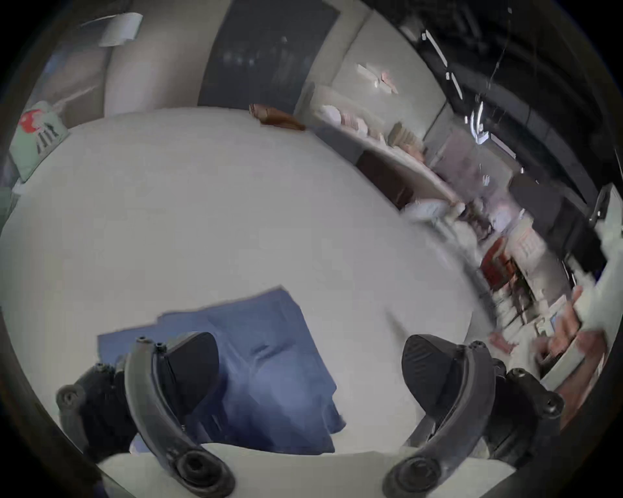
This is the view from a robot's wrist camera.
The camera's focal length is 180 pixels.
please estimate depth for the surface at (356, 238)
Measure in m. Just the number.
0.404
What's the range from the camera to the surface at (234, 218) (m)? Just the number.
0.293
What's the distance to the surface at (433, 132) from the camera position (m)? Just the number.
4.063
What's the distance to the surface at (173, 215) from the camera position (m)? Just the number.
0.241
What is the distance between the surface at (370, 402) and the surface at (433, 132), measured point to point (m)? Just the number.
6.454
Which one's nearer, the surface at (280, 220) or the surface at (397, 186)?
surface at (280, 220)
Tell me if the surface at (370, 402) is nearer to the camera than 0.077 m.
nope
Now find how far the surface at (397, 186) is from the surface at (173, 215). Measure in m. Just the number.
1.645
